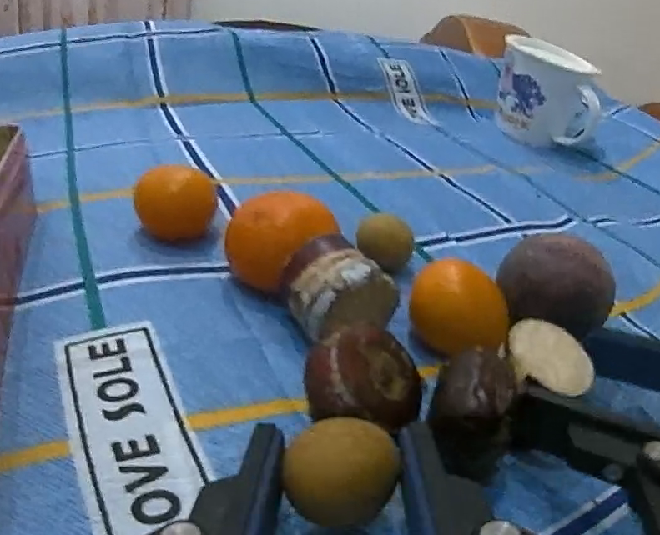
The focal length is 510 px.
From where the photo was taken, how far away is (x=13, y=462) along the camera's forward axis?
119 mm

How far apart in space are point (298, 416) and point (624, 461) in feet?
0.31

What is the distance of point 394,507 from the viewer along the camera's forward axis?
5.05 inches

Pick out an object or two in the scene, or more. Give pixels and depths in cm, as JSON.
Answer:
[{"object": "small tan-green round fruit", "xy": [341, 472], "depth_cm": 10.1}, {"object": "blue checked tablecloth", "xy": [523, 175], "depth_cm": 37.4}]

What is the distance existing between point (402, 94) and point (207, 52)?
190 mm

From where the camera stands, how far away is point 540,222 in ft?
0.99

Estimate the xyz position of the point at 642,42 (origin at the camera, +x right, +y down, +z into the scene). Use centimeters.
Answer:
(168.1, -127.3, 220.7)

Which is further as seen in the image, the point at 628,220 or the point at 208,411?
the point at 628,220

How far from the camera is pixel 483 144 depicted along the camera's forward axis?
16.99 inches

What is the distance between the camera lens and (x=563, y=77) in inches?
16.74

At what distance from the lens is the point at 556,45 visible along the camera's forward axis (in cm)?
229.5

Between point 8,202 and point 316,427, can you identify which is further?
point 8,202

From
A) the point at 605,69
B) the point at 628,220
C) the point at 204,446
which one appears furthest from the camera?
the point at 605,69

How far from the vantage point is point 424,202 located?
0.30m

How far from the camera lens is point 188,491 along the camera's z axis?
0.12 meters

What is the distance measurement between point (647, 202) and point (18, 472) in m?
0.48

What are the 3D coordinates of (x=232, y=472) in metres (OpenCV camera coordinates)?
(-0.027, 0.056, 0.130)

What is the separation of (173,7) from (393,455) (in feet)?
8.22
